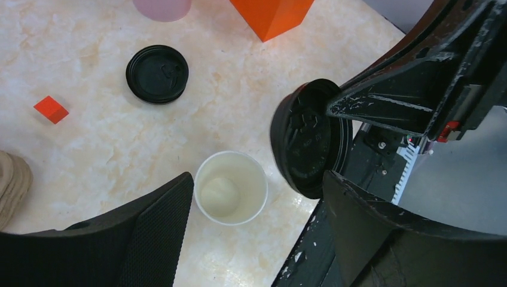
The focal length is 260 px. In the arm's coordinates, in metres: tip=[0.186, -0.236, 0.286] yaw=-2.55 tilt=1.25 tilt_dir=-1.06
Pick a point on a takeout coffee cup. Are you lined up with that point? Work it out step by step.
Takeout coffee cup: at (231, 187)
Going straight down, the gripper lands at: (216, 219)
Offset right in the picture ~ 0.020 m
Offset up in the picture ~ 0.050 m
Picture right, in the arm's axes = (cos(yaw), sin(yaw)) = (cos(-2.55), sin(-2.55)) = (-0.830, -0.558)
Picture up, in the arm's axes = (-sin(yaw), cos(yaw)) = (0.558, -0.830)
Move = offset right * picture right + offset up * picture up = 0.020 * (-0.830, -0.558) + 0.050 * (0.558, -0.830) = (0.011, -0.053) m
Target = tip + move = (0.186, -0.236) + (0.011, -0.053) = (0.197, -0.289) m
Distance to move = sqrt(0.011**2 + (-0.053)**2) = 0.054 m
Lined up (within 0.02 m)? 0.054 >= 0.02, so no
